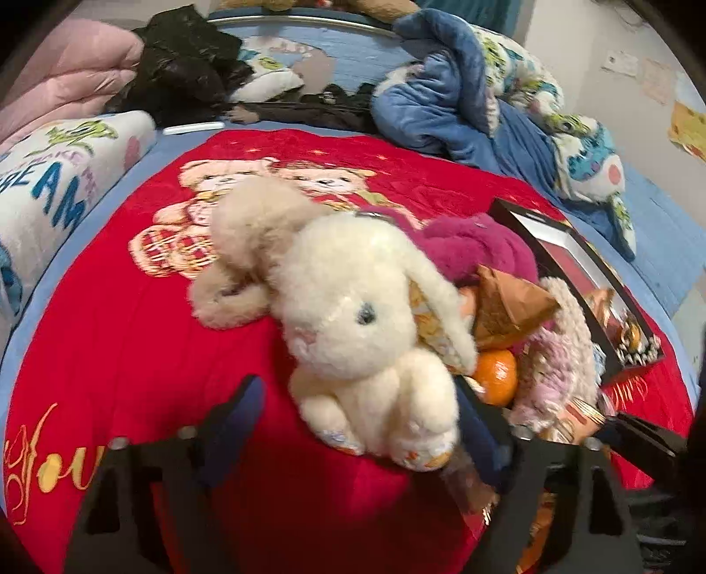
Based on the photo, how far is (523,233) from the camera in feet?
0.961

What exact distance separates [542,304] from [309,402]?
115 mm

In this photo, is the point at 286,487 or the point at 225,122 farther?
the point at 225,122

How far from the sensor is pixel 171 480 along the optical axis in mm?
47

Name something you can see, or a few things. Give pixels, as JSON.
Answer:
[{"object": "red embroidered blanket", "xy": [110, 336]}]

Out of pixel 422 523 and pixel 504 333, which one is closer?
pixel 422 523

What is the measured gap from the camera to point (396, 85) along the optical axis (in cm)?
62.0

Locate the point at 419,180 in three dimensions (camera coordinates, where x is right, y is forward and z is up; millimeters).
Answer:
(121, 446, 224)

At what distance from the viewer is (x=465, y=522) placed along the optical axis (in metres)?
0.090

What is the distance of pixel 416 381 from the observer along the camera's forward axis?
8.5 cm

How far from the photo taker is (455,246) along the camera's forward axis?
148 millimetres

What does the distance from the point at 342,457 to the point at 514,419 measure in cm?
8.4

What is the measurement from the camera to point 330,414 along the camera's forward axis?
0.334ft

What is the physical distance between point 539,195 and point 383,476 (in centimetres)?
84.7

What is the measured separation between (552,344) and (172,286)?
229 mm

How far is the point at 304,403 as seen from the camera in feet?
0.349

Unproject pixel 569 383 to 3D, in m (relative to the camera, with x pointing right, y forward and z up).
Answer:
(0.103, 0.093, -0.038)

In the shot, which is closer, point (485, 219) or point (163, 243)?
point (163, 243)
